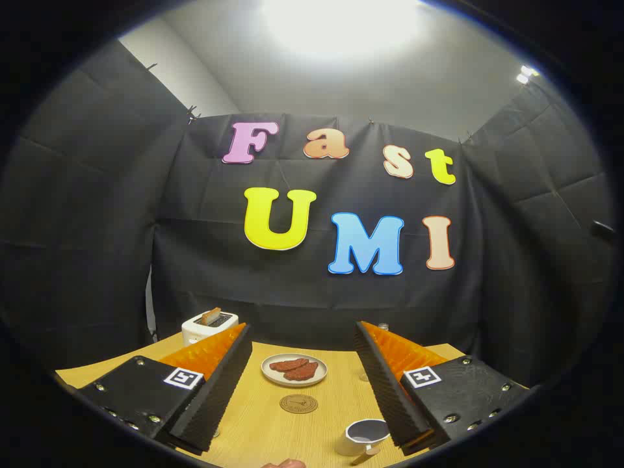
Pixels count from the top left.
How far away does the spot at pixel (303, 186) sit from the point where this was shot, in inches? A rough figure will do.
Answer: 38 inches.
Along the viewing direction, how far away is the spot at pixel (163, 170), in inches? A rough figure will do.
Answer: 34 inches.
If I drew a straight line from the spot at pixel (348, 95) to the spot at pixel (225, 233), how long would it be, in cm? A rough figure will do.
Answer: 201 centimetres.
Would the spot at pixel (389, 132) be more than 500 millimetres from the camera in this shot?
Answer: Yes.
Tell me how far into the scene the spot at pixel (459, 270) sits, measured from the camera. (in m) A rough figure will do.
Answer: 0.89 metres.
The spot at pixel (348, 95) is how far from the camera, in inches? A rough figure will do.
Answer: 69 inches.
